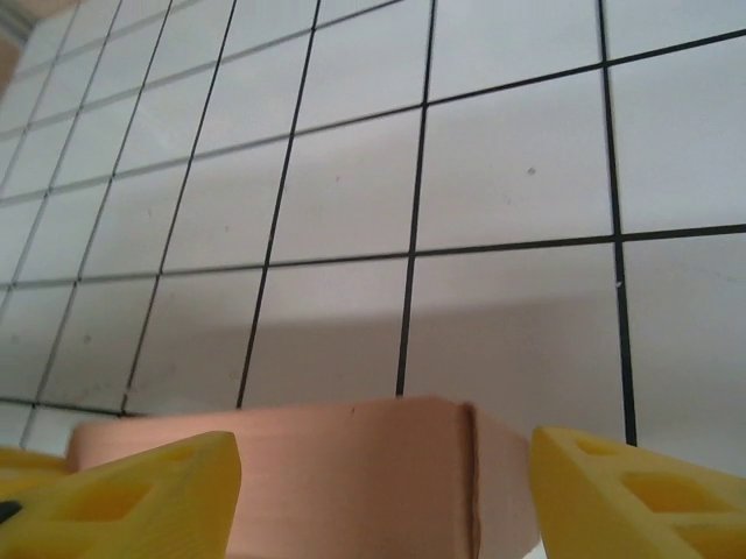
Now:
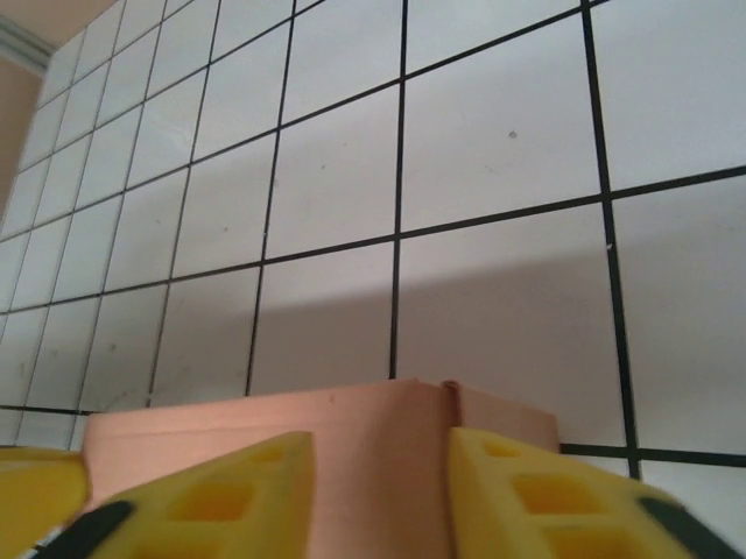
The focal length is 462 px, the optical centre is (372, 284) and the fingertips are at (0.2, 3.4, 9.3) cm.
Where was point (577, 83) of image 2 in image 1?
[595, 132]
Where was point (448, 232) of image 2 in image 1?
[464, 255]
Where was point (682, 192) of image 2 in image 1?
[687, 242]
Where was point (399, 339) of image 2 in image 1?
[407, 359]
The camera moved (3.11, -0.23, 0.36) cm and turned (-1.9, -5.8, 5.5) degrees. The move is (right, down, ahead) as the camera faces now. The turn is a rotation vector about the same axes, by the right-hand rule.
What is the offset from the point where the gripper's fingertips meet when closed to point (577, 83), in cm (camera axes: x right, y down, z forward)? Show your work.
In image 1: (595, 132)
Lens distortion: small
Corrected for the turn = (595, 132) rotated by (1.9, 5.8, -5.5) degrees = (641, 81)
Parallax in x = 641 - 577 = 64 px
Pixels from centre = 641 - 372 = 269 px
Depth = (focal length * move right - pixels from centre * move ahead) / parallax = (462 * 3.11 - 269 * 0.36) / 64 = (1436.82 - 96.84) / 64 = 1339.98 / 64 = 20.9 cm
Right of the camera ≈ 9.4 cm
Down from the camera ≈ -9.2 cm
From the fingertips = (right, down, depth) - fingertips = (9.4, -9.2, 20.9) - (0.2, 3.4, 9.3) = (9.2, -12.6, 11.6) cm
Would closing now pinch that exact spot? no
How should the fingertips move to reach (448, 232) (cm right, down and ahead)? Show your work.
In image 1: (464, 255)
Lens distortion: small
Corrected for the turn = (464, 255) rotated by (1.9, 5.8, -5.5) degrees = (510, 227)
Parallax in x = 510 - 448 = 62 px
Pixels from centre = 510 - 372 = 138 px
Depth = (focal length * move right - pixels from centre * move ahead) / parallax = (462 * 3.11 - 138 * 0.36) / 62 = (1436.82 - 49.68) / 62 = 1387.14 / 62 = 22.4 cm
Right of the camera = (x - centre x) * depth / focal length = (448 - 372) * 22.4 / 462 = 3.7 cm
Down from the camera = (y - centre y) * depth / focal length = (232 - 284) * 22.4 / 462 = -2.5 cm
From the fingertips = (right, down, depth) - fingertips = (3.7, -2.5, 22.4) - (0.2, 3.4, 9.3) = (3.5, -5.9, 13.1) cm
Would closing now pinch that exact spot? no
